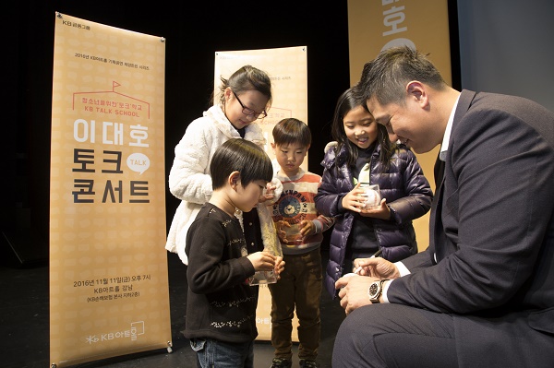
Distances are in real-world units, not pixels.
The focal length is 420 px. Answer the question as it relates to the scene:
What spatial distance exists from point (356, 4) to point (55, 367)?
147 inches

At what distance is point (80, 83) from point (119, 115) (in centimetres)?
29

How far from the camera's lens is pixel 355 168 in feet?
7.22

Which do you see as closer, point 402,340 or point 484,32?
point 402,340

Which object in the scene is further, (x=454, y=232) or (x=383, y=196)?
(x=383, y=196)

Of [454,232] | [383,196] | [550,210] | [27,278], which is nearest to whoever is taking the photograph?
[550,210]

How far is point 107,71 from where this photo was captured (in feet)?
8.78

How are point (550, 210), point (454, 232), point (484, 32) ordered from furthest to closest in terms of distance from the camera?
point (484, 32), point (454, 232), point (550, 210)

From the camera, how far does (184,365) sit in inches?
101

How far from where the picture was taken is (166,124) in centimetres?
709

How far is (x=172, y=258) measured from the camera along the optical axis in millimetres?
6758

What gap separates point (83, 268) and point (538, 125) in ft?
8.18

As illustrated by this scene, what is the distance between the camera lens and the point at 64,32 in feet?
8.27

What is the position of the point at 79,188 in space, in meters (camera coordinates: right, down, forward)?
(-1.21, 0.03, 2.57)

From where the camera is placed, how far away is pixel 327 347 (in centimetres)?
279

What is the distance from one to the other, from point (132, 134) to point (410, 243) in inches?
73.4

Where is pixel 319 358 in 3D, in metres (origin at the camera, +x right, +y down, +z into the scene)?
(0.26, 1.09, 2.60)

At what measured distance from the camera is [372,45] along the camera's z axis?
12.5ft

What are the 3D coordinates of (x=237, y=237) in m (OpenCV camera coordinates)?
(-0.15, 0.21, 1.60)

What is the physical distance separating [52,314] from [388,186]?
208cm

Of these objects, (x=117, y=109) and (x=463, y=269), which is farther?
(x=117, y=109)

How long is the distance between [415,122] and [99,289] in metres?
2.21

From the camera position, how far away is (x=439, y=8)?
11.0ft
